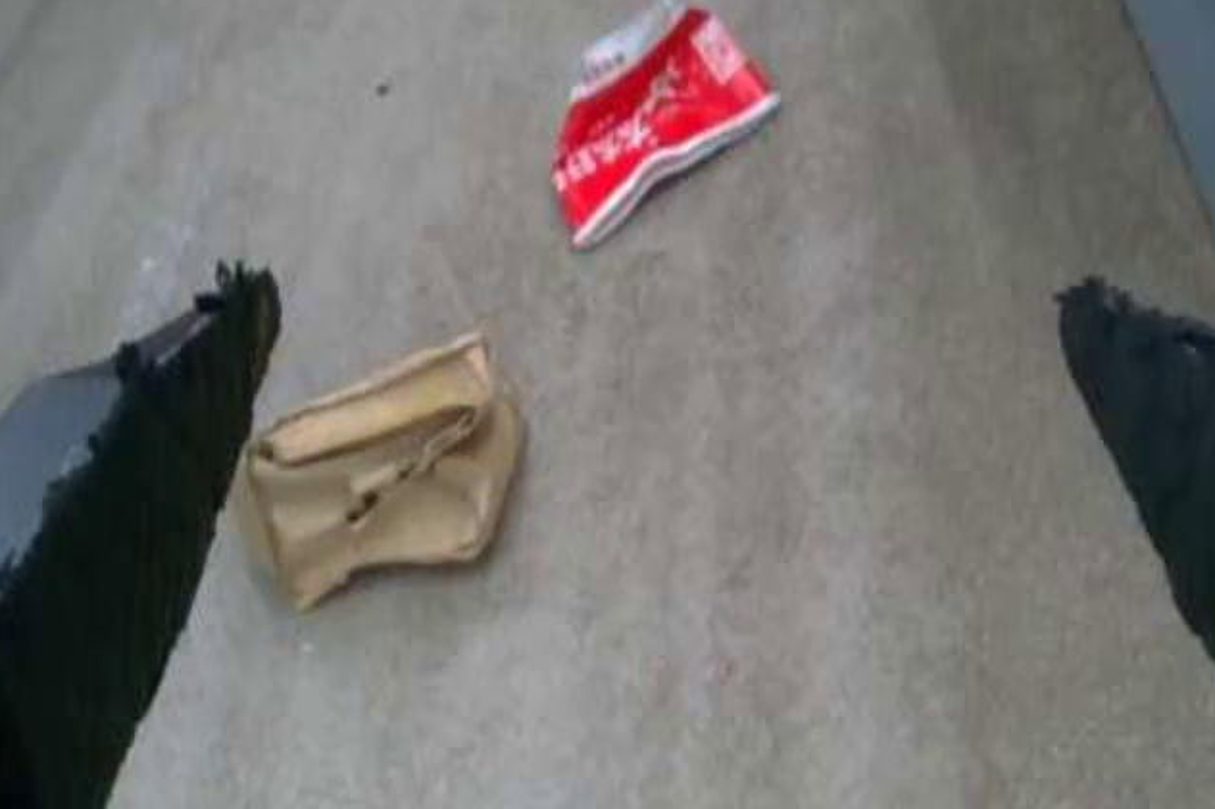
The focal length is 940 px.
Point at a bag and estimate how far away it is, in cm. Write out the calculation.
Location: (387, 471)
Opposite edges: (251, 547), (519, 421)
Apparent size = √((519 − 251)² + (547 − 421)²) = 296 px
Physical size ≈ 15.9 cm
Distance = focal length × physical size ÷ apparent size = 940 × 15.9 ÷ 296 = 50.5 cm
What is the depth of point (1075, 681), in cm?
40.9
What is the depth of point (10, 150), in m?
0.93
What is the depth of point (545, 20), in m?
0.81
